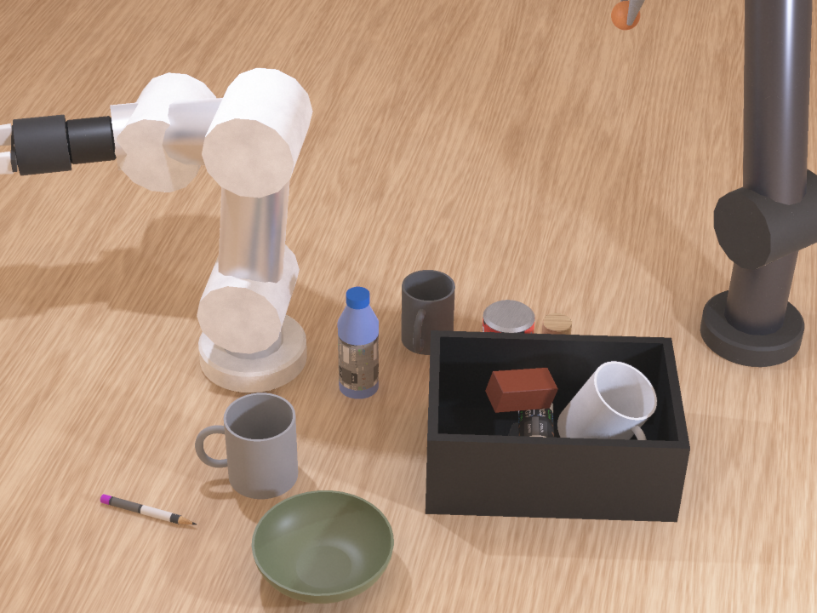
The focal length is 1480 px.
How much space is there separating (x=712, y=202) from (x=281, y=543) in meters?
0.958

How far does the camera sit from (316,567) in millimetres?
1695

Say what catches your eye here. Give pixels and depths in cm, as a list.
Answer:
- bottle [358,346]: 187.3 cm
- mug [619,395]: 183.3 cm

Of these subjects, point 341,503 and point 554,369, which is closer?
point 341,503

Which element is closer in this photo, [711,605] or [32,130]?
[711,605]

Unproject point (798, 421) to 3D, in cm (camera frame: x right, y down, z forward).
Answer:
(50.2, 14.7, 190.6)

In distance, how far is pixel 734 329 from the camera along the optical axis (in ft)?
6.551

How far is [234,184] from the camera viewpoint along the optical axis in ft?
5.724

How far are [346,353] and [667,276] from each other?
1.750 feet

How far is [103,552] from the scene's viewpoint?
1713 millimetres

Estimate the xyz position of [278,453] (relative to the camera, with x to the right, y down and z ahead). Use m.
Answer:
(-0.153, 0.173, 1.747)

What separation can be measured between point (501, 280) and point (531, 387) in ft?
1.209

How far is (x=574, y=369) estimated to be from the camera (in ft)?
6.129

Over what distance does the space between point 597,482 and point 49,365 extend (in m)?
0.751

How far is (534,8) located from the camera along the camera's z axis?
2.806 meters

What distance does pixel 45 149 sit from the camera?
1.854 metres

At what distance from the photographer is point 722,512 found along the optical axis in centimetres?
177.6

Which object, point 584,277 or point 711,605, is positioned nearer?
point 711,605
